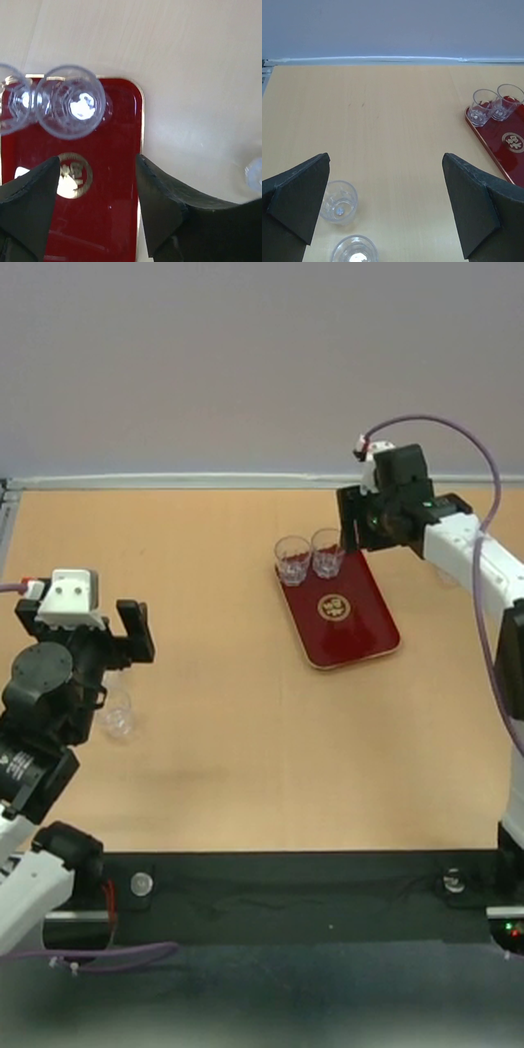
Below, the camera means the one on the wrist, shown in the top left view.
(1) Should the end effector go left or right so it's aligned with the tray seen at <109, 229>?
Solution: Right.
